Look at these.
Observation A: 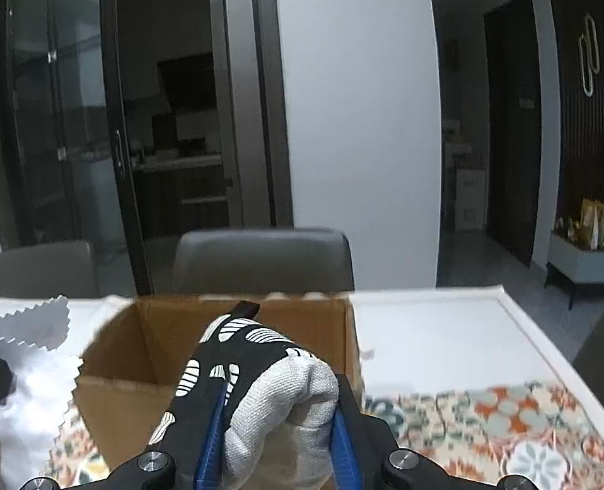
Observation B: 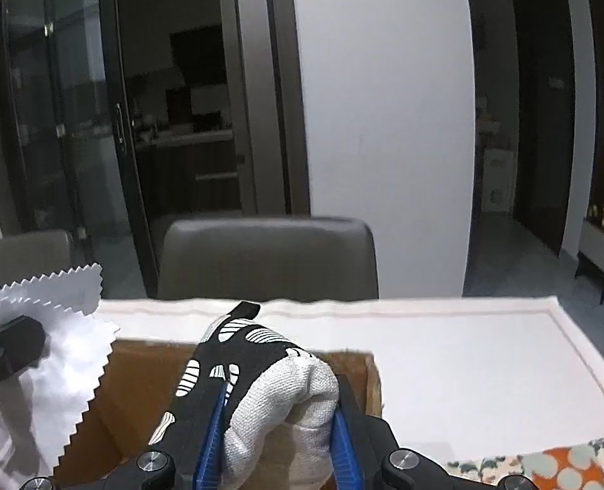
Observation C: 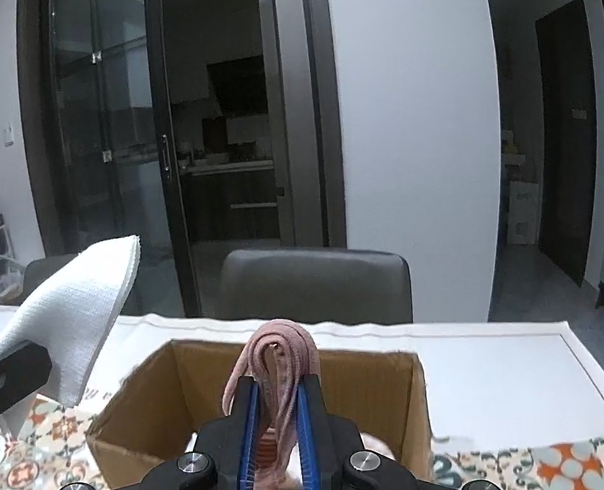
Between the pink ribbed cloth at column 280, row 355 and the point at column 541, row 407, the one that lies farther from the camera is the point at column 541, row 407.
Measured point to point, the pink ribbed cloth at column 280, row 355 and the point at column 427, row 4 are 4.8 ft apart.
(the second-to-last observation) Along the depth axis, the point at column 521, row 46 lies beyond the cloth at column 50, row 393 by 8.2 ft.
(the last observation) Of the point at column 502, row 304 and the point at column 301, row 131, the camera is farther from the point at column 502, row 304.
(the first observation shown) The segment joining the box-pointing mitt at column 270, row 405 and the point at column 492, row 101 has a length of 12.2 ft.
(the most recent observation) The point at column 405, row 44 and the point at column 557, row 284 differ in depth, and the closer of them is the point at column 405, row 44.
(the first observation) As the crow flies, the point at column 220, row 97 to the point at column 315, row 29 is 1.9 ft.
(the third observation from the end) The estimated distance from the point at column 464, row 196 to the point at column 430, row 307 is 10.1 ft.
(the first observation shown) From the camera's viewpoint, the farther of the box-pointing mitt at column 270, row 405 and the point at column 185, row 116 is the point at column 185, row 116.
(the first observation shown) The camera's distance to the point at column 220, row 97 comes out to 5.4 ft.
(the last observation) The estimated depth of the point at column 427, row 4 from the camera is 3.8 ft.
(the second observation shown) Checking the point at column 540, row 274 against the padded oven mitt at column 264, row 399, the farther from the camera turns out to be the point at column 540, row 274.
